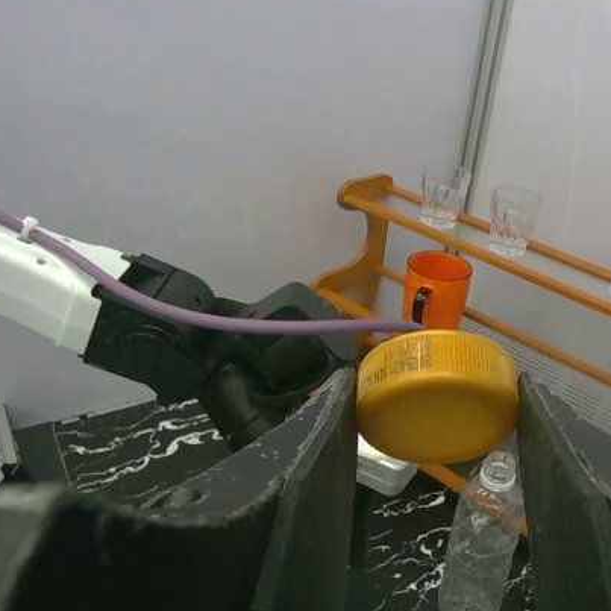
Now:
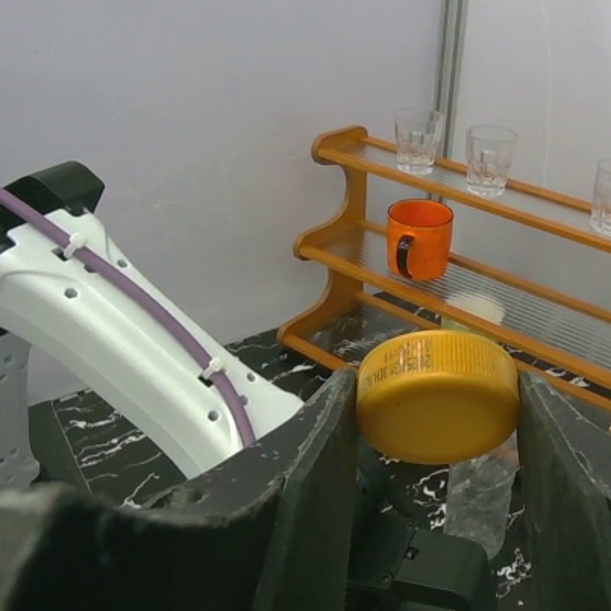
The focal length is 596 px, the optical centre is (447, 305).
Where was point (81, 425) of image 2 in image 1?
[80, 450]
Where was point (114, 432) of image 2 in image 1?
[112, 461]
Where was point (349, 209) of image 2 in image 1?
[368, 255]
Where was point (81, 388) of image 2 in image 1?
[82, 412]
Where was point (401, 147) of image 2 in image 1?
[425, 200]
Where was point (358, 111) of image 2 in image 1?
[385, 164]
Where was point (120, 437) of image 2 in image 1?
[118, 467]
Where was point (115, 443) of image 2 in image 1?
[113, 472]
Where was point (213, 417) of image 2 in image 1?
hidden
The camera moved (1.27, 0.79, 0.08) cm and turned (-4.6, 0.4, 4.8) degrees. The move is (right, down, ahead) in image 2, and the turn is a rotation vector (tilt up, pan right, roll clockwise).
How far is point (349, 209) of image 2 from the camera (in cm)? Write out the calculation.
In image 1: (368, 255)
Lens distortion: small
Corrected for the turn = (368, 255) rotated by (4.6, -0.4, -4.8) degrees = (357, 213)
Parallax in x = 357 − 349 = 8 px, too small to triangulate
Estimated depth ≈ 90.1 cm
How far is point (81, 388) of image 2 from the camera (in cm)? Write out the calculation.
In image 1: (82, 412)
Lens distortion: small
Corrected for the turn = (82, 412) rotated by (4.6, -0.4, -4.8) degrees = (89, 394)
Parallax in x = 89 − 81 = 8 px, too small to triangulate
Estimated depth ≈ 83.2 cm
